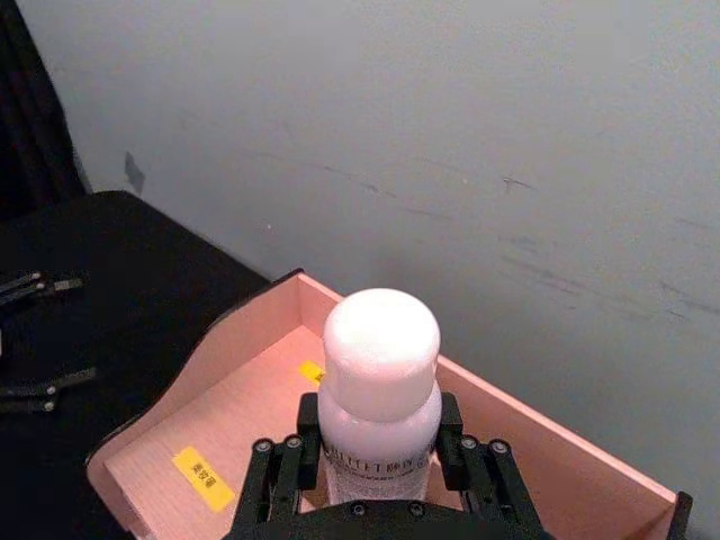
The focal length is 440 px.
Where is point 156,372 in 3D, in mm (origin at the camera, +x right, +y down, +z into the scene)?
(-202, 104, 445)

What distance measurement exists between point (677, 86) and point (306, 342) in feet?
0.953

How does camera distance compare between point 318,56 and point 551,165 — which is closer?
point 551,165

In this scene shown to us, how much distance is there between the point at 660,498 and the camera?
213 millimetres

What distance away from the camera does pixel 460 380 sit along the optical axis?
273 millimetres

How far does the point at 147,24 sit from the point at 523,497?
0.579 meters

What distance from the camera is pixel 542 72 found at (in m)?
0.253

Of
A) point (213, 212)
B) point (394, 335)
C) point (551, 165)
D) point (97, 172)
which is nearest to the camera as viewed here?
point (394, 335)

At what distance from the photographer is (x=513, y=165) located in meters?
0.291

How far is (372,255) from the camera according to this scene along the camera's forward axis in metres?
0.427

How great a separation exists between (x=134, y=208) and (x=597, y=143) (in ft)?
2.225

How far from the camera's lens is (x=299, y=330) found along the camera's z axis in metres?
0.377

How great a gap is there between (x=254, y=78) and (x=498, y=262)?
0.925ft

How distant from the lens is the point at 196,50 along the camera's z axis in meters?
0.457

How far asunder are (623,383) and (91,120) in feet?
2.704

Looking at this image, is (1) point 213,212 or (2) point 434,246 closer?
(2) point 434,246

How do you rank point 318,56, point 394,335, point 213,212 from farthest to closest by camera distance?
1. point 213,212
2. point 318,56
3. point 394,335

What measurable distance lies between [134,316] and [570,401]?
46.0 cm

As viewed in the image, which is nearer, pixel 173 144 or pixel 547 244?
pixel 547 244

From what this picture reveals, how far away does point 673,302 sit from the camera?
0.867ft

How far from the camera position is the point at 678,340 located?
27.2cm

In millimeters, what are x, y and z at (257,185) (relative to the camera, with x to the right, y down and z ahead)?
(-113, -96, 499)

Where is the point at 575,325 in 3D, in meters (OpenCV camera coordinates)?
(0.156, 0.040, 0.315)
